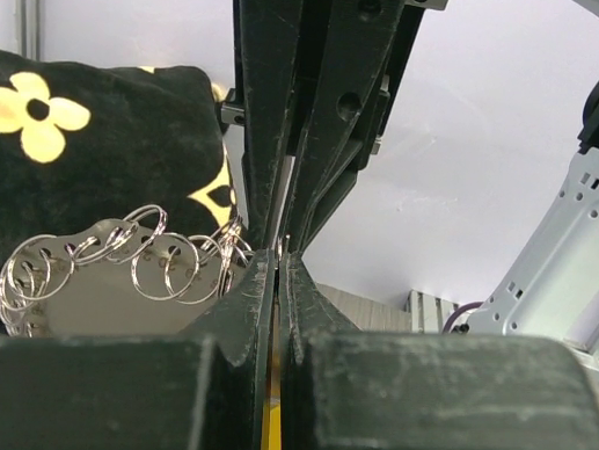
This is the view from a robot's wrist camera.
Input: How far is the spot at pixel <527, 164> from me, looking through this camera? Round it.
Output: Roughly 67 cm.
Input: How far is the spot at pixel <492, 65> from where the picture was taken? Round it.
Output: 62 cm from the camera.
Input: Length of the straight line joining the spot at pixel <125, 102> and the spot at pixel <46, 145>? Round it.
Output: Around 12 cm, point to point.
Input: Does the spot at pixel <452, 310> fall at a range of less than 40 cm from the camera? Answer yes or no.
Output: No.
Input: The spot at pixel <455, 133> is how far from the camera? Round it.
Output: I'd say 67 cm.
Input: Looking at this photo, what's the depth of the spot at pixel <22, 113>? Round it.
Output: 43 cm.
